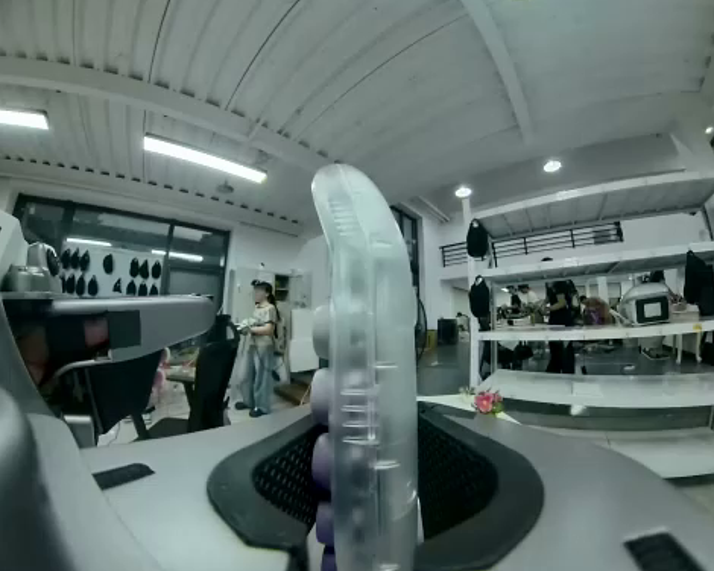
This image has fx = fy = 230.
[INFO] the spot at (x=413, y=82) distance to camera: 139 cm
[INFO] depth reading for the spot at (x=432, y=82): 137 cm
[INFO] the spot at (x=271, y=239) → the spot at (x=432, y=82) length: 339 cm
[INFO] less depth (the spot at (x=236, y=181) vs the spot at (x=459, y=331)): the spot at (x=236, y=181)
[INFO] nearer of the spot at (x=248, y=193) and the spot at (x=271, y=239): the spot at (x=248, y=193)
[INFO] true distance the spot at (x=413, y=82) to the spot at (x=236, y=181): 246 cm
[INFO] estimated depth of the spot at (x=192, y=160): 171 cm
